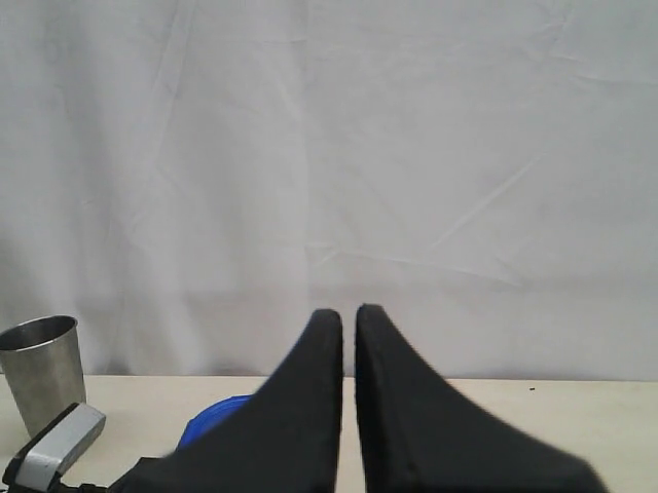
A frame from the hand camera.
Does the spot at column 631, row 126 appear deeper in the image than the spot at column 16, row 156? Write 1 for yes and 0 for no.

0

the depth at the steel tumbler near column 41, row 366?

566 mm.

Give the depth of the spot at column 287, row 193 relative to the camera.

666 mm.

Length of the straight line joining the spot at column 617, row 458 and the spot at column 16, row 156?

813 mm.

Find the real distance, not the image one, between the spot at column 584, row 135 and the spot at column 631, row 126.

50 mm.

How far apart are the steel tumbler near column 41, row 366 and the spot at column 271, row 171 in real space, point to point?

346 mm.

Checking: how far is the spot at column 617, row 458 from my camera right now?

514 mm.

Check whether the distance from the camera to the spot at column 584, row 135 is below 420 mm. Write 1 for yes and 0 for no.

0

